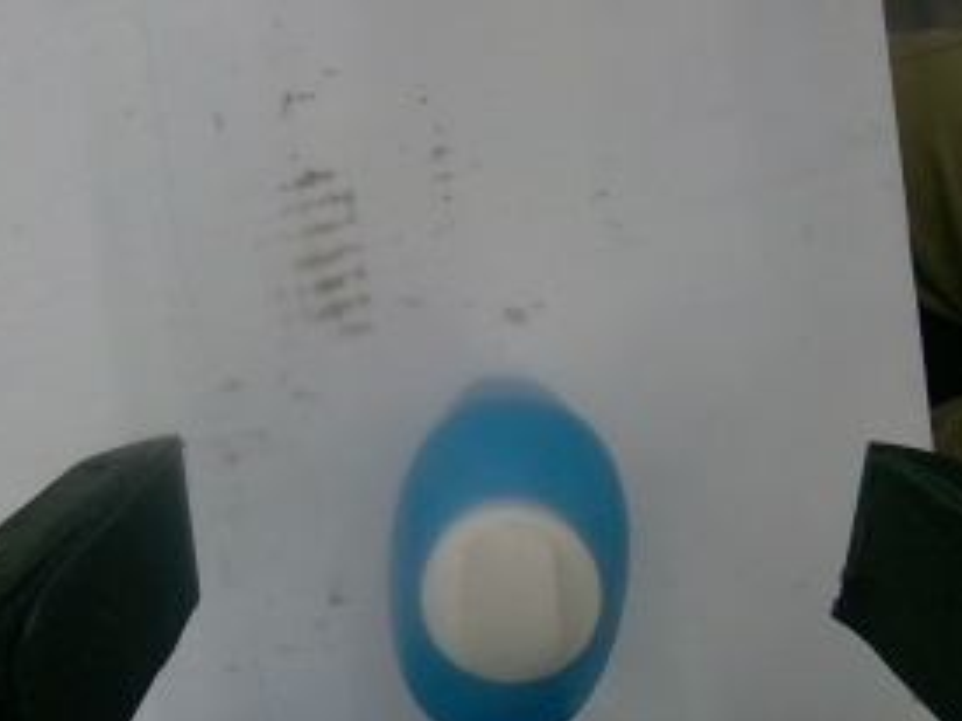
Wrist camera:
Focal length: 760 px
Q: Could you tell me the width of the white cap?
A: My estimate is 3.2 cm.
Q: From this vantage point, how far off is the white cap?
A: I'd say 13.3 cm.
